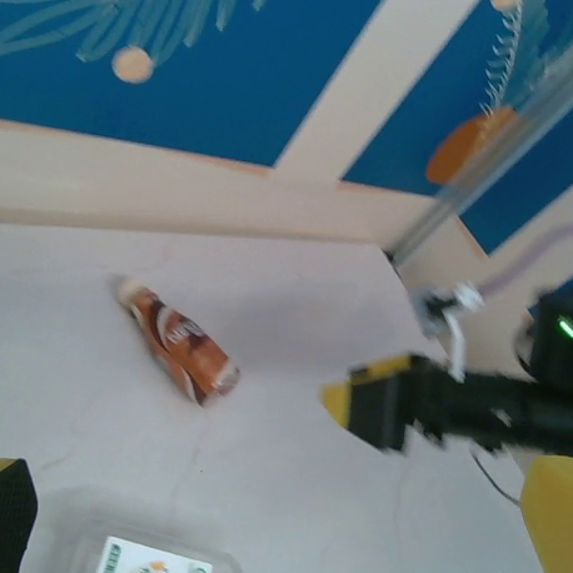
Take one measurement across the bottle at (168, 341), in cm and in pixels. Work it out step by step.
Physical size ~ 5.4 cm
Endpoints: (153, 355), (192, 322)
Size in the image = sqrt((192 - 153)**2 + (355 - 322)**2) = 51 px
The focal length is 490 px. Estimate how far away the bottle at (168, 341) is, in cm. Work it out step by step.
Distance = focal length * physical size / size in the image = 490 * 5.4 / 51 = 51.9 cm
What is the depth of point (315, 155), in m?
0.67
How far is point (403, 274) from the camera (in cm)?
98.6
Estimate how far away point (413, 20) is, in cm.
55.0
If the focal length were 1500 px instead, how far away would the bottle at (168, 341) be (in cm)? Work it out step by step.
Distance = focal length * physical size / size in the image = 1500 * 5.4 / 51 = 158.8 cm
